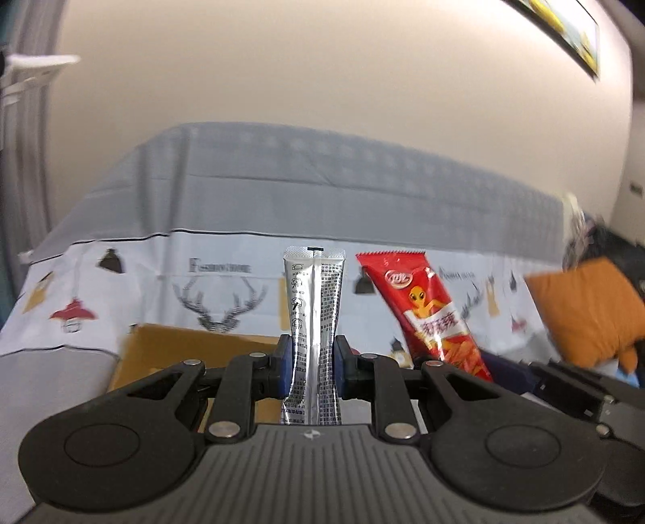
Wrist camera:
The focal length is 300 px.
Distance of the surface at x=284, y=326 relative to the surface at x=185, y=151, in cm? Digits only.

44.0

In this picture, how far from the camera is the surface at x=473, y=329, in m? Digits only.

0.741

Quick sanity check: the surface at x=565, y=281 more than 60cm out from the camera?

yep

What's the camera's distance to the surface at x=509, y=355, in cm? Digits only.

69.4

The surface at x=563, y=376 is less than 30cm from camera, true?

yep

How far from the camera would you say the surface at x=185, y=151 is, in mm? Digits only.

588

